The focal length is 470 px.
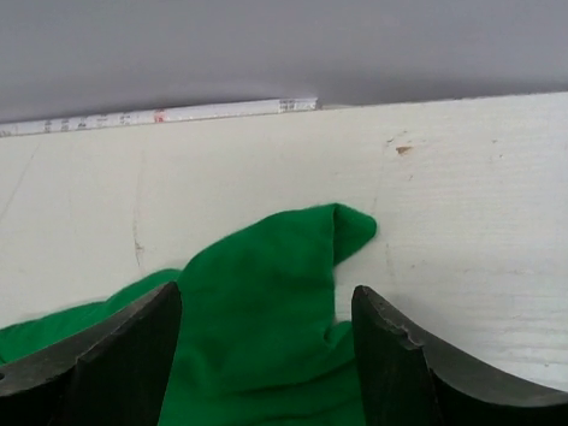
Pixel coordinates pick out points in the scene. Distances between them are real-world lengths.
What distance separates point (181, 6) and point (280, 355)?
0.455ft

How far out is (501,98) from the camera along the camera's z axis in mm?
196

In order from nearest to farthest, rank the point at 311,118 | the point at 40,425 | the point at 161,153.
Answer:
the point at 40,425 < the point at 311,118 < the point at 161,153

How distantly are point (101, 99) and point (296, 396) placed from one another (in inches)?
6.99

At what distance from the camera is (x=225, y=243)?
198 mm

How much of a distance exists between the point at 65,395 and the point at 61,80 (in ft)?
0.67

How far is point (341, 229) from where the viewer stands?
7.61 inches

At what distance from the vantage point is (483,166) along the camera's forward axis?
190 mm

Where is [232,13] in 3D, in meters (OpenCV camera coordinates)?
(-0.019, -0.075, 0.183)

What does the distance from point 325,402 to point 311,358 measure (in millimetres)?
18

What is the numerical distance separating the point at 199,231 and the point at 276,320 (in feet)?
0.20

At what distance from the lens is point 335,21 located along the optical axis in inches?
7.07

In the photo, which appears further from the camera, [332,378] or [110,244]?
[110,244]

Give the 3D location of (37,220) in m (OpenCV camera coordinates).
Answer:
(-0.132, 0.004, 0.251)

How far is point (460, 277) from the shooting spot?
0.18 metres

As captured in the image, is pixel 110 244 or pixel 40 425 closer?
pixel 40 425

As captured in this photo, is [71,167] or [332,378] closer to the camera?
[332,378]

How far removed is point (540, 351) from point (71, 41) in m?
0.23

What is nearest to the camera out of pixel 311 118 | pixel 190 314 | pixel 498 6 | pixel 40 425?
pixel 40 425

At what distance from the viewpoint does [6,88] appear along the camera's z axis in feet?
0.81

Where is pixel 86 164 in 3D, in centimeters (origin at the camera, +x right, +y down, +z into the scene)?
(-10.5, -2.6, 25.1)

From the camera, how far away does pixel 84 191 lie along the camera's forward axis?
247mm

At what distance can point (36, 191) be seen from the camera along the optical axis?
10.11 inches
